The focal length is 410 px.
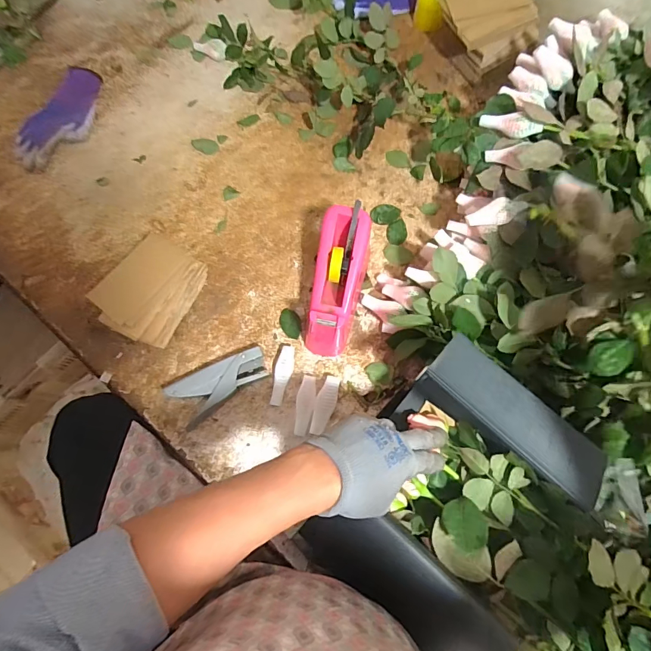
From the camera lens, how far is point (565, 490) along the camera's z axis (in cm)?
41.5

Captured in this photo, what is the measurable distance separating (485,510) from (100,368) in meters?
0.560

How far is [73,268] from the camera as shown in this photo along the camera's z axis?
25.89 inches

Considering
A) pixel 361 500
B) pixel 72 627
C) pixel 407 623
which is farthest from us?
pixel 407 623

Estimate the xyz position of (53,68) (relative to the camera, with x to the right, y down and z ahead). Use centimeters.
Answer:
(-53.9, -50.9, 80.2)

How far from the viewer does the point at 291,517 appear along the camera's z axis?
13.36 inches

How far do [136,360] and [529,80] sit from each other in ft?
2.367

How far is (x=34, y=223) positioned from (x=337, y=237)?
1.675ft

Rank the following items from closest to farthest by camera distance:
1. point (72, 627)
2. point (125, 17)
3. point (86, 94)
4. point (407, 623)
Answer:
point (72, 627)
point (407, 623)
point (86, 94)
point (125, 17)

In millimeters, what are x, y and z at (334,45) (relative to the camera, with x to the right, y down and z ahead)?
(17, -547, 796)

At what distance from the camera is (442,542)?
42.1cm

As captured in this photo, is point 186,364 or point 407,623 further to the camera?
point 186,364

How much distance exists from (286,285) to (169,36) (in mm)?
600

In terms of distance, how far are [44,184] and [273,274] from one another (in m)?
0.446

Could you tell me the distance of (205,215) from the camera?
2.296 ft

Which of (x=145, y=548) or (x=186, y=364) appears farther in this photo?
(x=186, y=364)

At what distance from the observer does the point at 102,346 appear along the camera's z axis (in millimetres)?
620

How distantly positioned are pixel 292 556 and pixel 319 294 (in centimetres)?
35.6

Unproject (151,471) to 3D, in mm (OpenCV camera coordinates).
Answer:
(-227, 191, 529)

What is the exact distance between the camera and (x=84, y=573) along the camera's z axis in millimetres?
283

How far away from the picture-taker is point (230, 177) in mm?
726

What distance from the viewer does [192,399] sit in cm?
61.3

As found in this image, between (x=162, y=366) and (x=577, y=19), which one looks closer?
(x=162, y=366)
